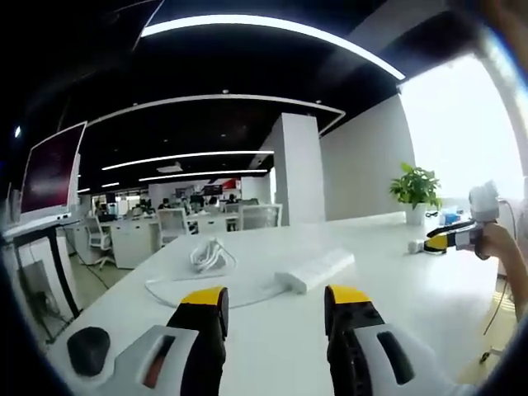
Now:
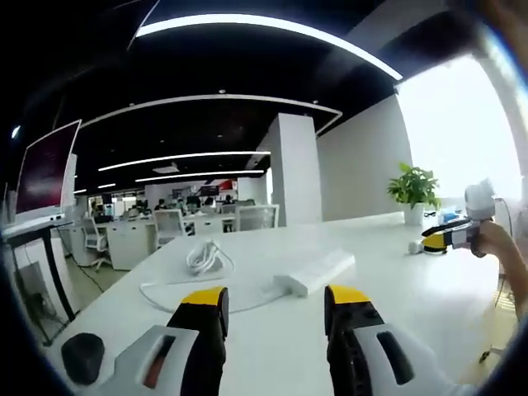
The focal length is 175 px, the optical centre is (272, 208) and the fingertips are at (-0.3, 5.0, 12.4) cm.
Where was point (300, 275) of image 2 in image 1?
[300, 272]
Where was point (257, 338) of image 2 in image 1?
[257, 332]
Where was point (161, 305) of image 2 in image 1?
[166, 301]
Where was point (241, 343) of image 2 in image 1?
[241, 342]
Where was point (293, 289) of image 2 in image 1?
[293, 286]
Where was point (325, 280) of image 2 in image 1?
[324, 277]
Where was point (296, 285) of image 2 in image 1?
[296, 282]
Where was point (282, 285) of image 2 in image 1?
[282, 282]
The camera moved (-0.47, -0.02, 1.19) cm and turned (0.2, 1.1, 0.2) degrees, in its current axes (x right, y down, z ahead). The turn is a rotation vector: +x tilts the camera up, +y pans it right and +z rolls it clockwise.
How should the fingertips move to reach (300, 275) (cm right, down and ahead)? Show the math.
Match in image 1: (300, 272)
Lens distortion: small
Corrected for the turn = (300, 272) rotated by (-0.2, -1.1, -0.2) degrees = (297, 272)
Parallax in x = 297 - 300 = -3 px, too small to triangulate
Estimated depth ≈ 32.1 cm
Right of the camera ≈ 5.6 cm
Down from the camera ≈ 13.0 cm
Offset = (right, down, depth) - fingertips = (5.6, 13.0, 32.1) - (-0.3, 5.0, 12.4) = (5.9, 8.0, 19.7) cm
Would the fingertips close on that exact spot? no
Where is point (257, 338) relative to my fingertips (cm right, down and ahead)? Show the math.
Match in image 1: (257, 332)
Lens distortion: too large to triangulate
Estimated depth ≈ 18.4 cm
Right of the camera ≈ -1.9 cm
Down from the camera ≈ 17.2 cm
Offset = (right, down, depth) - fingertips = (-1.9, 17.2, 18.4) - (-0.3, 5.0, 12.4) = (-1.6, 12.2, 6.0) cm
Would the fingertips close on that exact spot? no
